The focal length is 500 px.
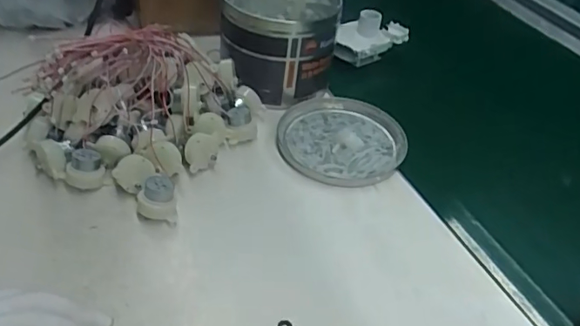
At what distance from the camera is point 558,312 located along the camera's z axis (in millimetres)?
403

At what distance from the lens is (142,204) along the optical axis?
1.336ft

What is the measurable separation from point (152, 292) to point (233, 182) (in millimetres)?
143

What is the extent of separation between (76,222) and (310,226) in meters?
0.197

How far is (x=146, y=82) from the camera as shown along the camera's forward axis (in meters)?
0.466

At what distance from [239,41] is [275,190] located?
0.156 metres

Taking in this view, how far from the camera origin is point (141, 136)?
0.453m

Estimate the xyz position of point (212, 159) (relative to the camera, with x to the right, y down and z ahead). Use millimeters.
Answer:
(-72, -3, 465)

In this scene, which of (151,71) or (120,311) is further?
(151,71)

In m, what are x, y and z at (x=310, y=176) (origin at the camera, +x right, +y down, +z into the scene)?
(0.019, 0.013, 0.477)

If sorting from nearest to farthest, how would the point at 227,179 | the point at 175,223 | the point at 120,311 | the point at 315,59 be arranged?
the point at 120,311 → the point at 175,223 → the point at 227,179 → the point at 315,59

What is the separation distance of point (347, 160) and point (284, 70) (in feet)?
0.374

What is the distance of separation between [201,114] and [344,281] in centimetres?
20.8

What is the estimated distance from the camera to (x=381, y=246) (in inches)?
16.58

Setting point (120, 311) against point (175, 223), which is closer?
point (120, 311)

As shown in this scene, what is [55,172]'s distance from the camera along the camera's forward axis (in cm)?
43.5

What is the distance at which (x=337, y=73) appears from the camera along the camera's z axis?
65.6 cm

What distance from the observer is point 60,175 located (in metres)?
0.434

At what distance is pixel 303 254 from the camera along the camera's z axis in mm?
421

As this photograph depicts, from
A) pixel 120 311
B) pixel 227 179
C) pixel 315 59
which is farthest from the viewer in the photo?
pixel 315 59

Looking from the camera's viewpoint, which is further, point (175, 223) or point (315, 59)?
point (315, 59)

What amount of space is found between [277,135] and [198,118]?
8.1 cm

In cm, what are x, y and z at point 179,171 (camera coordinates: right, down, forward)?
(-9.9, 0.8, 45.1)
